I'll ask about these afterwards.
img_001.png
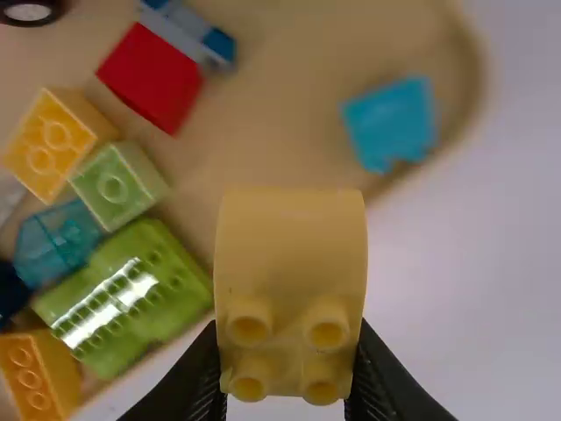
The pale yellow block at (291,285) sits 0.076 m from the camera.
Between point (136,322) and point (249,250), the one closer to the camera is point (249,250).
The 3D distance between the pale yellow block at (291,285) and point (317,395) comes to 0.030 m.
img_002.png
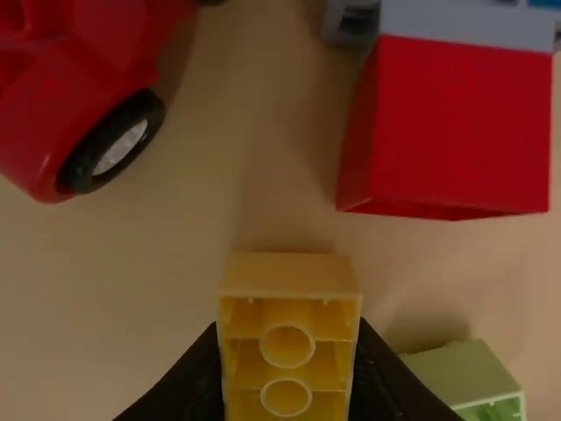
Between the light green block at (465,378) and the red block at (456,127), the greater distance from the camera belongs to the light green block.
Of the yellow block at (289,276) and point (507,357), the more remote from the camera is point (507,357).
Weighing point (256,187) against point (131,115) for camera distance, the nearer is point (131,115).
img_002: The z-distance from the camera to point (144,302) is 0.104 m.
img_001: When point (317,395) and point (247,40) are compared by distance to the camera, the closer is point (317,395).
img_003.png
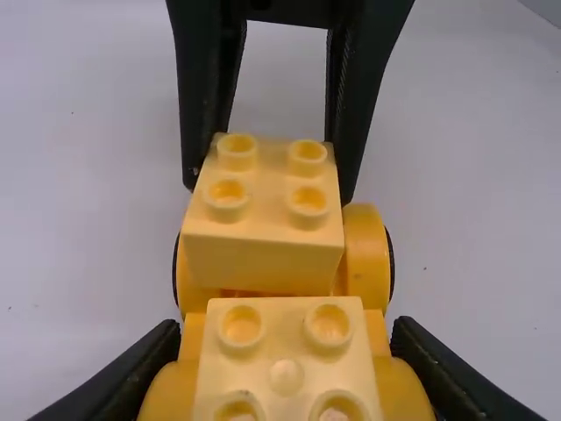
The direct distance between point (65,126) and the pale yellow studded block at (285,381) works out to 0.177 m.
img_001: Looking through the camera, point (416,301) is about 0.178 m away.
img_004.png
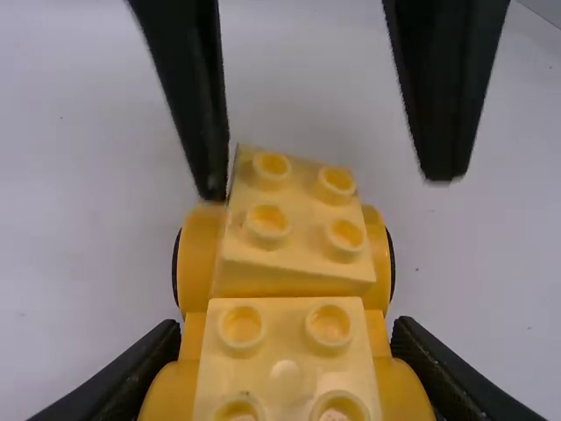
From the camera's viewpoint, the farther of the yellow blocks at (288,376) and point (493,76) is point (493,76).
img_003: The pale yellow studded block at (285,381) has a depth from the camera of 0.055 m.
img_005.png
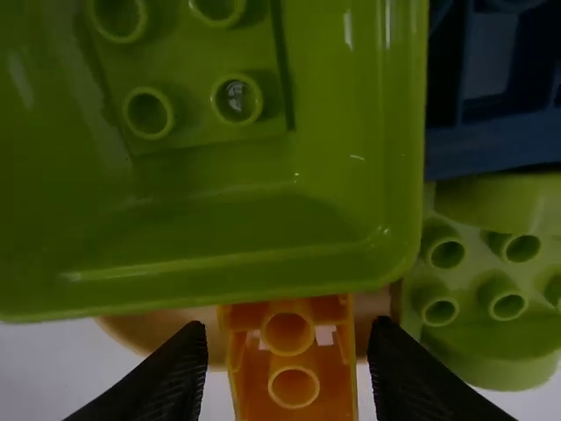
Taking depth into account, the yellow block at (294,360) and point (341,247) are 0.037 m apart.
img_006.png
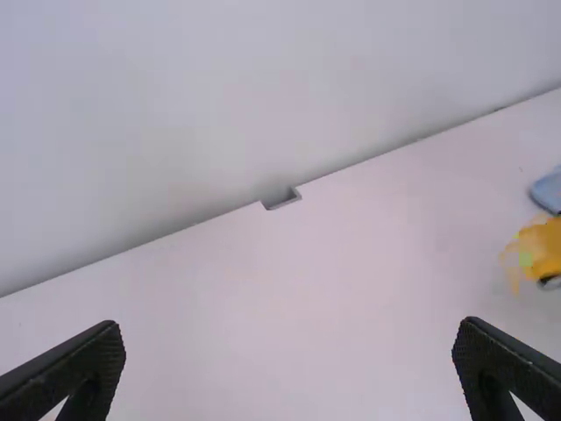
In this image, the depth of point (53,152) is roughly 0.405 m.
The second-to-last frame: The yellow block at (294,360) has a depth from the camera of 0.075 m.
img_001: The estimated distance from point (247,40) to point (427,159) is 0.097 m.
